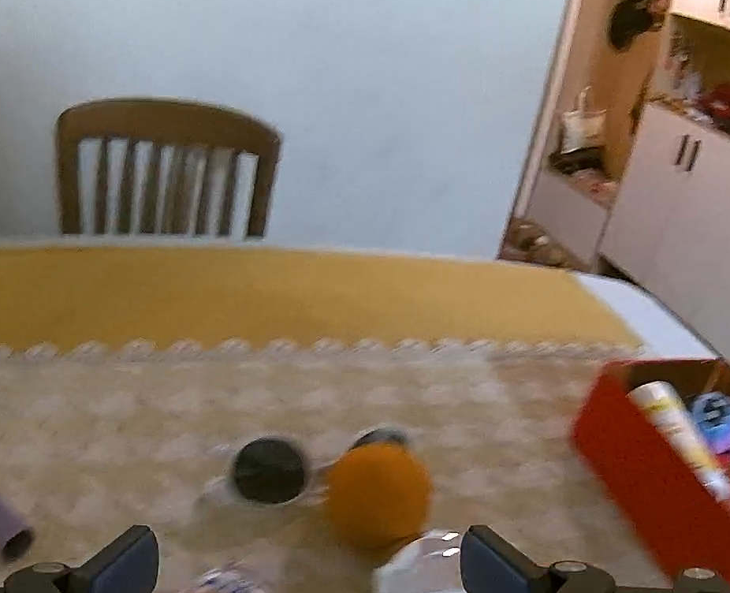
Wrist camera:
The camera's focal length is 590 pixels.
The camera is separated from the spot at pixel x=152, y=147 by 108.8cm.
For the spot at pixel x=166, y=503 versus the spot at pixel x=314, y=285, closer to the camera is the spot at pixel x=166, y=503.
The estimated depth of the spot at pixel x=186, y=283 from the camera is 48.7cm.
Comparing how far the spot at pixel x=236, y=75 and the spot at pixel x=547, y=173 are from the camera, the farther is the spot at pixel x=547, y=173.
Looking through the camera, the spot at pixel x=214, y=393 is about 37.0cm away.
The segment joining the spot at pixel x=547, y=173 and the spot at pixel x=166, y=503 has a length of 314.0cm.
